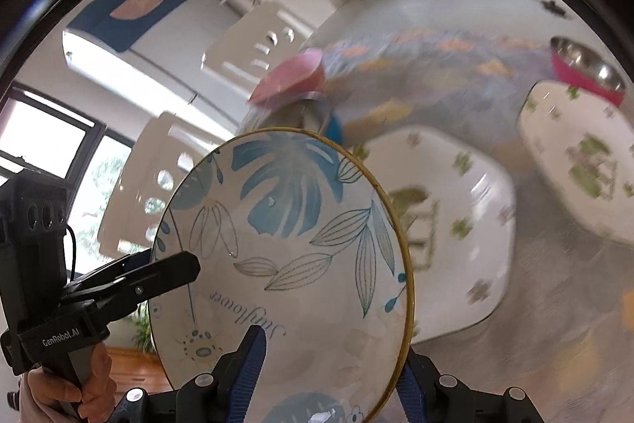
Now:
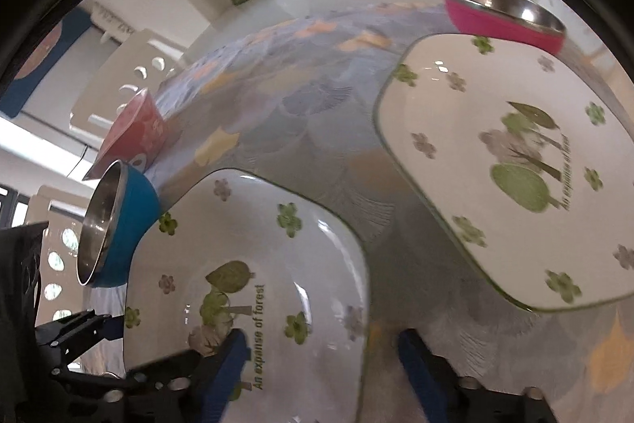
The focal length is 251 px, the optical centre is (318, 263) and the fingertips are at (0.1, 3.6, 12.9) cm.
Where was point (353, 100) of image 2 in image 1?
[495, 110]
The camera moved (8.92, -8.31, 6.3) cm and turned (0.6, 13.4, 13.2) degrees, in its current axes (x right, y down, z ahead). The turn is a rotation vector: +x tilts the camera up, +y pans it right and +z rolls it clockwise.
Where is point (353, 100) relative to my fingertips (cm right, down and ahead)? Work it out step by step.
Match in image 1: (495, 110)
Lens distortion: too large to triangulate
Estimated depth ≈ 19.1 cm
Right of the camera ≈ 3.2 cm
Down from the camera ≈ -14.8 cm
Offset = (right, down, depth) - fingertips = (3.2, -14.8, 19.1) - (0.1, 3.6, 12.9) = (3.1, -18.4, 6.2) cm
Between the fingers? no
